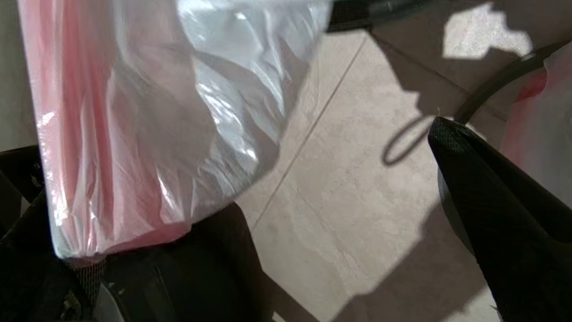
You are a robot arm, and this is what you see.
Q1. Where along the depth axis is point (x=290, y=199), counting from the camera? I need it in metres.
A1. It's about 0.557 metres away.

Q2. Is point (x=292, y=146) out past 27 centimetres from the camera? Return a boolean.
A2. True

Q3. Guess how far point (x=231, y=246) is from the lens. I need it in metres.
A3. I'd say 0.652 metres.

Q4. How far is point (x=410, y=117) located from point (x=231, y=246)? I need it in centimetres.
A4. 36.2 centimetres

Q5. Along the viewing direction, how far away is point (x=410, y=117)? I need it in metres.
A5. That's 0.441 metres.

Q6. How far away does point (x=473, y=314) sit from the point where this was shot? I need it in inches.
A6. Close to 18.8 inches.

